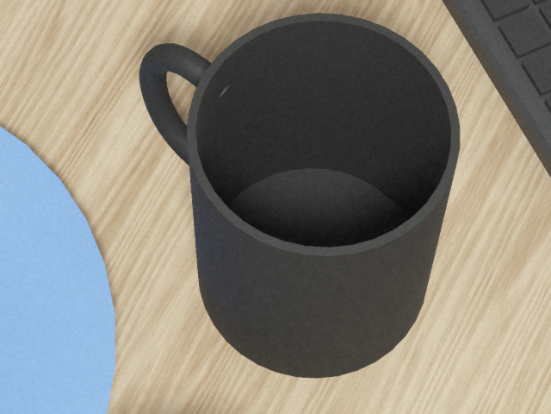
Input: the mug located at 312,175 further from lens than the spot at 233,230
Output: Yes
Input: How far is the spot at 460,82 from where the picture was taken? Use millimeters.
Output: 686 mm
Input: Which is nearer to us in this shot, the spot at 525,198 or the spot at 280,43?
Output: The spot at 280,43
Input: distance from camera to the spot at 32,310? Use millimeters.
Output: 631 mm
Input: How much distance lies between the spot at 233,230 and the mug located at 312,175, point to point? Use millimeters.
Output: 131 mm
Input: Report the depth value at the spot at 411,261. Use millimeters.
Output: 562 mm
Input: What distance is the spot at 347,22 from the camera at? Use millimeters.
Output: 564 mm
